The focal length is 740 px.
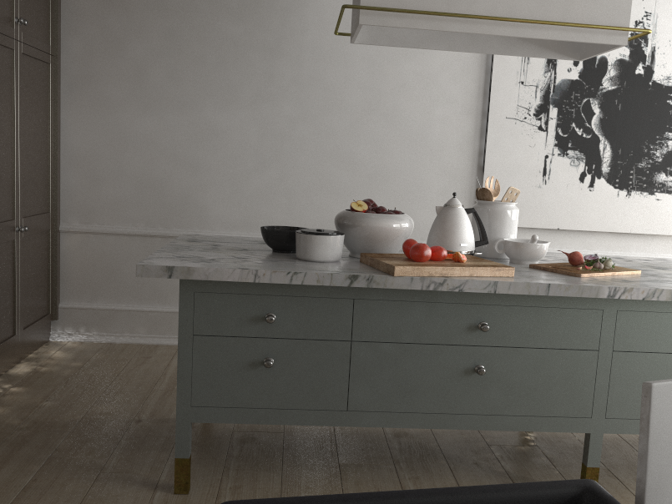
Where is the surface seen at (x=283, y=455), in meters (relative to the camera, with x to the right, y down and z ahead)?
(-0.19, 0.72, 2.62)

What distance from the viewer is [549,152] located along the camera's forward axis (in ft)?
13.3

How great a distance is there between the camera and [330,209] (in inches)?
160

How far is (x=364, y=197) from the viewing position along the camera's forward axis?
406 centimetres

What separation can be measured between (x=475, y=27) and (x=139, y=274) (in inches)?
52.0

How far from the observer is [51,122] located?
12.6 feet

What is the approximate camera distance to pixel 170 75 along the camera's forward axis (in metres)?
3.93

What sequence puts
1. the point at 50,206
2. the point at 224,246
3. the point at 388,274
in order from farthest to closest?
the point at 50,206 > the point at 224,246 > the point at 388,274

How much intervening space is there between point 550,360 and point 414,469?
63cm

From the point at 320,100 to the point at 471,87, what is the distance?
819 millimetres

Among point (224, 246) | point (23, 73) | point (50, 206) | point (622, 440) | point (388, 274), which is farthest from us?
point (50, 206)

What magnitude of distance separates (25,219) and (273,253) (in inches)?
64.3

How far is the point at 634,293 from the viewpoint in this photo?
218cm

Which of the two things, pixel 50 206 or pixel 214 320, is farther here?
pixel 50 206

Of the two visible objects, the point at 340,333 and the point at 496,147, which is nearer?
the point at 340,333

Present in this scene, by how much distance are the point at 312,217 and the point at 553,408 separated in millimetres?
2047

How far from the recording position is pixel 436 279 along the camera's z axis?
214 cm

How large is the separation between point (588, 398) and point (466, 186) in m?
1.96

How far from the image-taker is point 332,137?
13.2ft

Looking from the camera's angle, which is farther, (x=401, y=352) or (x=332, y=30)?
(x=332, y=30)

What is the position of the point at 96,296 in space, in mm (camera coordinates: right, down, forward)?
(-1294, 242, 4050)

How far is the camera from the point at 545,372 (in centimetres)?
229

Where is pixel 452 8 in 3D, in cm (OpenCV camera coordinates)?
(38, -79, 241)
